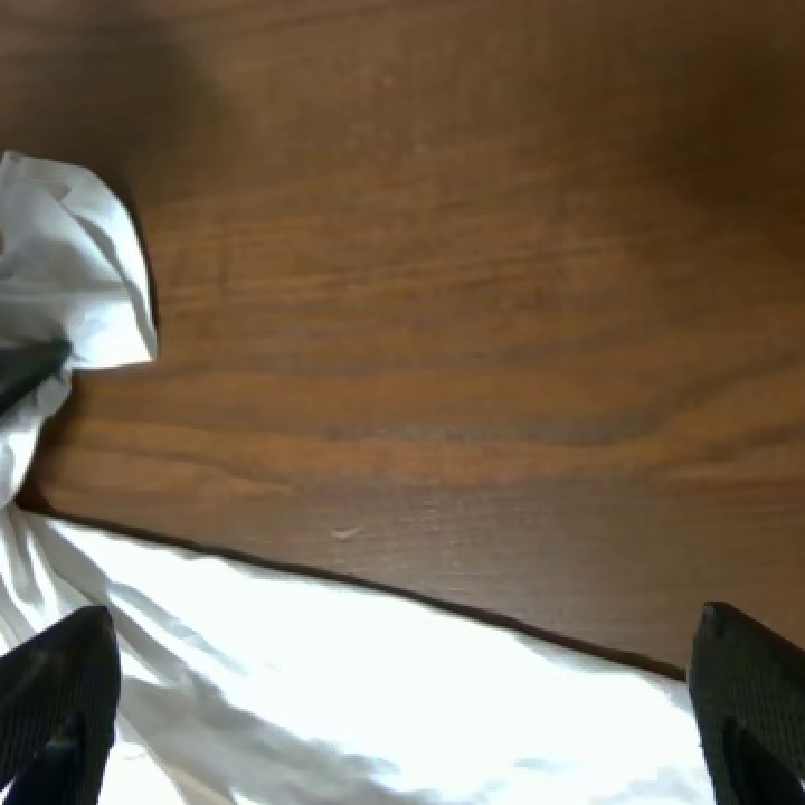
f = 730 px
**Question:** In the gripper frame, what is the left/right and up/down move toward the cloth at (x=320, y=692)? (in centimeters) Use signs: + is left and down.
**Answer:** [+3.2, +15.1]

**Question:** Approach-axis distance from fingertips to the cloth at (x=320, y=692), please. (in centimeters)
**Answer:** 13.9

